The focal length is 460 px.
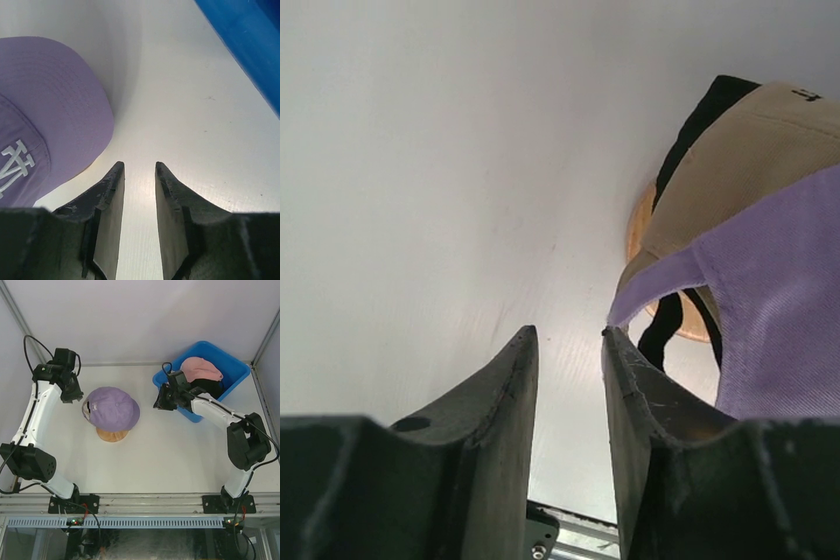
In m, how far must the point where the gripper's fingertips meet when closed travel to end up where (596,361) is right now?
0.26

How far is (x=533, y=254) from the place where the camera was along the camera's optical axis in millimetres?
374

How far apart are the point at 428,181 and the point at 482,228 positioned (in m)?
0.06

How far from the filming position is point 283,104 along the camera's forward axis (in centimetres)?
35.0

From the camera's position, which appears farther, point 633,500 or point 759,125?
point 759,125

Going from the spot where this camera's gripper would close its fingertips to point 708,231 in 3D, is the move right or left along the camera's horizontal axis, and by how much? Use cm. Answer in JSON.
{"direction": "right", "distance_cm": 5.0}

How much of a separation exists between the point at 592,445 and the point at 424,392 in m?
0.17

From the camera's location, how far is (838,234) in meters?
0.14

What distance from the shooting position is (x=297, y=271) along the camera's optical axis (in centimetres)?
39.4

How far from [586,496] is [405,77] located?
41.0cm

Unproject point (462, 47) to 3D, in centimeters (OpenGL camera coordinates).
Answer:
(-7.0, 16.8, -32.8)

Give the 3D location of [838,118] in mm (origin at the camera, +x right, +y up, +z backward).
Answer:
(102, 59, -162)

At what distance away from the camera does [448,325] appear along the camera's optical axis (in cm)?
40.1

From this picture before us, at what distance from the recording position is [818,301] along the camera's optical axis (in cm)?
13.7

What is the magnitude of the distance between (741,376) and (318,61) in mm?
361

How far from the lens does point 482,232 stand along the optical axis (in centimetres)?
37.1

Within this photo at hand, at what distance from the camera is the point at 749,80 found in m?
0.32

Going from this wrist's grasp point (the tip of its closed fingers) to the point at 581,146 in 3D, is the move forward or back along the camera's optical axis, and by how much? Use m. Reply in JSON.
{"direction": "forward", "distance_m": 0.195}

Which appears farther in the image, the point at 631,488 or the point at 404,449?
the point at 631,488

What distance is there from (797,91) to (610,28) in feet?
0.59

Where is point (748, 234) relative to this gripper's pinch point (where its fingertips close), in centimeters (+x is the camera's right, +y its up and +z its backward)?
(6.1, 3.4, -0.2)

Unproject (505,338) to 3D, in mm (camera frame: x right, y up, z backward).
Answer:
(-47, -51, -401)

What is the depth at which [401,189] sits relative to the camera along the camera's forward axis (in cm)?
36.5

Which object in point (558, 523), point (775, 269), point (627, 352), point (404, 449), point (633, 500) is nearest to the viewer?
point (404, 449)

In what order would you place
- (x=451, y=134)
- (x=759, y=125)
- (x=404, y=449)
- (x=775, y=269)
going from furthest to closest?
(x=451, y=134) → (x=759, y=125) → (x=775, y=269) → (x=404, y=449)

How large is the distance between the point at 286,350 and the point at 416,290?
0.14 m

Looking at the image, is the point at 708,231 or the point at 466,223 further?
the point at 466,223
